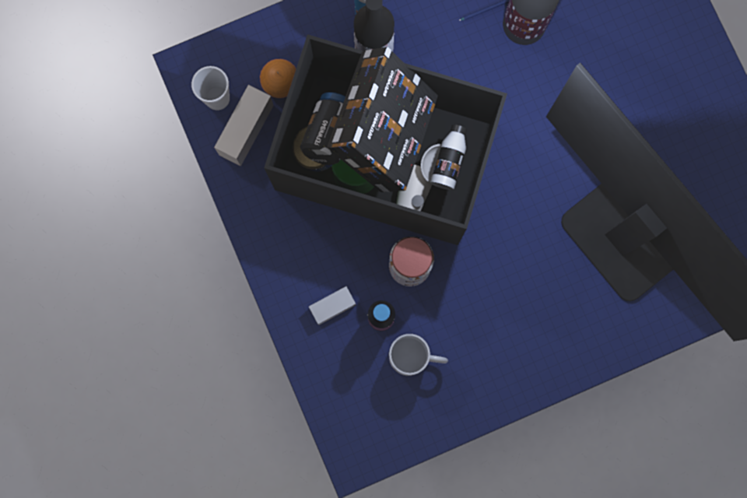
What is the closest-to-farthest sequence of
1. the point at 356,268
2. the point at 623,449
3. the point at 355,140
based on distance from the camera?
the point at 355,140 < the point at 356,268 < the point at 623,449

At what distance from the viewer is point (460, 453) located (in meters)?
2.911

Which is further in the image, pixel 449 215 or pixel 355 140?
pixel 449 215

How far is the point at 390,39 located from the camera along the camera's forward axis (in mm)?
2145

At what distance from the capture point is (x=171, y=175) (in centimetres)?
300.6

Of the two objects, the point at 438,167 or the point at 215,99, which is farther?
the point at 215,99

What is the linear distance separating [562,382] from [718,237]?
0.536 meters

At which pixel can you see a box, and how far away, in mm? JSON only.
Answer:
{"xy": [383, 120], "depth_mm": 2030}

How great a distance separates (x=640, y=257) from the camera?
7.361 ft

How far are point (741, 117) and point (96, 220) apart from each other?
163.2cm

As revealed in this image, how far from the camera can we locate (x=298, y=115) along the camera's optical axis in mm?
2237

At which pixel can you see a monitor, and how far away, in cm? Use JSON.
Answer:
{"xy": [649, 209], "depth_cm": 198.2}

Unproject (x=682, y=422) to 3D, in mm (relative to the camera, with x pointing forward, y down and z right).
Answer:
(2921, 443, 791)

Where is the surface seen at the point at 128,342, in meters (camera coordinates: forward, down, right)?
(2.949, 0.242, -0.632)

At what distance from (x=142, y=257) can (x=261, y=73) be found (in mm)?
902

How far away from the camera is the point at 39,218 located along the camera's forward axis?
2.992m

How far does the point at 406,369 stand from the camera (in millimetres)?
2222

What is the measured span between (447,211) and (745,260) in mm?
656

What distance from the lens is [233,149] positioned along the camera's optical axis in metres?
2.209
